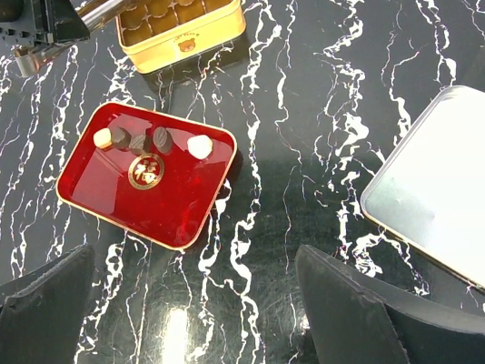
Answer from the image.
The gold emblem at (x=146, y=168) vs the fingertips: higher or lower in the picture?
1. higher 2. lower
1
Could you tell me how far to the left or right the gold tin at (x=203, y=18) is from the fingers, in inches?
0.5 in right.
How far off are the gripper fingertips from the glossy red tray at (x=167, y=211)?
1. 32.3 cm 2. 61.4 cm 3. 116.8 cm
1
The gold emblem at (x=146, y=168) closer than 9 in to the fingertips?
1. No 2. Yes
1
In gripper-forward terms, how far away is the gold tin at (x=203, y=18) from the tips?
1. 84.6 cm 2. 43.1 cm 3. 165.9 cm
2
